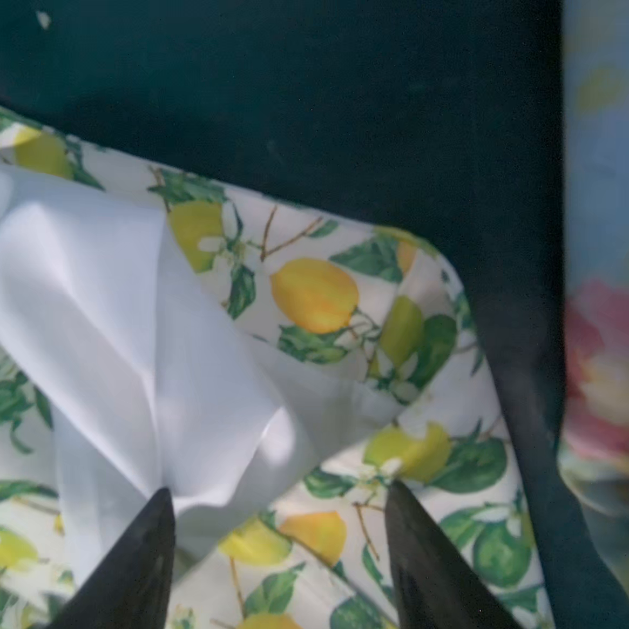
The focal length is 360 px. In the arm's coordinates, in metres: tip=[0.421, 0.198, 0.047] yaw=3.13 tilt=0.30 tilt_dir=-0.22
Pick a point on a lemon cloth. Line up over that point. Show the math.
Lemon cloth: pixel (315, 363)
Spot straight below the gripper: (281, 486)
Gap right in the picture ≈ 0.005 m
Gap up in the picture ≈ 0.030 m
Picture right, in the arm's axes = (cos(yaw), sin(yaw)) = (cos(3.13), sin(3.13)) = (-1.000, 0.012)
Picture up, in the arm's axes = (-sin(yaw), cos(yaw)) = (-0.012, -1.000)
Move = gap right × picture right + gap up × picture up = 0.005 × (-1.000, 0.012) + 0.030 × (-0.012, -1.000) = (-0.005, -0.030) m
Goal = tip + move = (0.421, 0.198) + (-0.005, -0.030) = (0.416, 0.168) m
Distance to move = √((-0.005)² + (-0.030)²) = 0.030 m
Lined up to begin with (within 0.02 m)? 0.030 ≥ 0.02, so no
